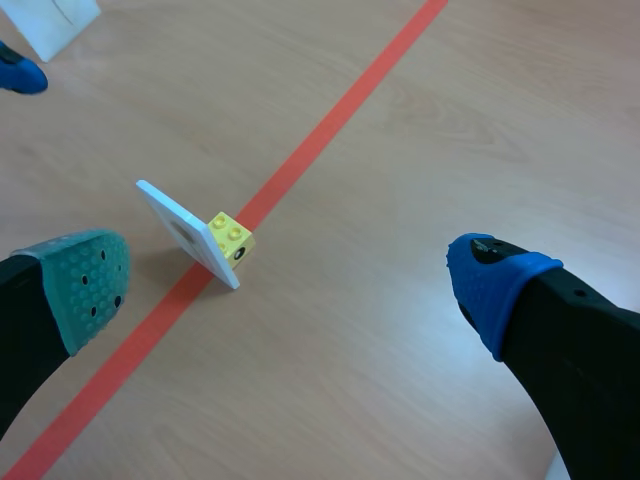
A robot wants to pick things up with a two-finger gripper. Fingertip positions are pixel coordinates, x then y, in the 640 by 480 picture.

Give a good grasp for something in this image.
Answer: [[172, 247], [205, 213]]

